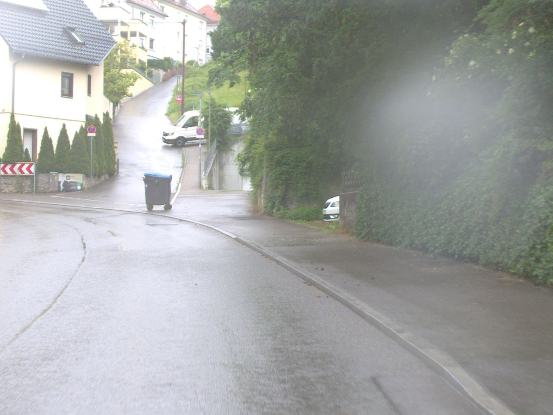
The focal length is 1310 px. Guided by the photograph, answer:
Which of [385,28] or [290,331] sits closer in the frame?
[290,331]

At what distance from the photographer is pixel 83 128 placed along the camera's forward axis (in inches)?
2792

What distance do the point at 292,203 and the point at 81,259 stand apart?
18.8m

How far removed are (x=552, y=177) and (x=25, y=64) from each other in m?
52.8

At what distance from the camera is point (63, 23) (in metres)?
71.4

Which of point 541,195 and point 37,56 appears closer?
point 541,195

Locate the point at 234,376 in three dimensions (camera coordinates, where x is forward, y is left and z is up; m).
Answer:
(10.47, 0.34, -1.34)

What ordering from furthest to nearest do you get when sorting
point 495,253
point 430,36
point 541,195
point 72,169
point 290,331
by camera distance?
point 72,169
point 430,36
point 495,253
point 541,195
point 290,331

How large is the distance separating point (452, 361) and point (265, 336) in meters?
2.64

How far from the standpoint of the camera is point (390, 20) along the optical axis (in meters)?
25.7

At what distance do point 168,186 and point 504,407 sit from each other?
133ft

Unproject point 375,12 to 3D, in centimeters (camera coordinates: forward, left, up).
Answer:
(2483, -186, 367)

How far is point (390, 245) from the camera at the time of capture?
2730cm

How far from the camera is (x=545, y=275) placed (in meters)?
16.9

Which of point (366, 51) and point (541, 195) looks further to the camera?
point (366, 51)

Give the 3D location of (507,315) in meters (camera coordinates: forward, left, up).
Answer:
(14.06, -2.47, -1.14)

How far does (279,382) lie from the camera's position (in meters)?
10.2

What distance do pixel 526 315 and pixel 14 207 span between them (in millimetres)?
53790

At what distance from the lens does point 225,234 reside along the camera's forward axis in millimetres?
34675

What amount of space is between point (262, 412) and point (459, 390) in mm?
1754

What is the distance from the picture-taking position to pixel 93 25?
74.0 m

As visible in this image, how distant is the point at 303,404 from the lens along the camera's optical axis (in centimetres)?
914

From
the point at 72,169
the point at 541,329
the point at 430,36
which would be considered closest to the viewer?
the point at 541,329
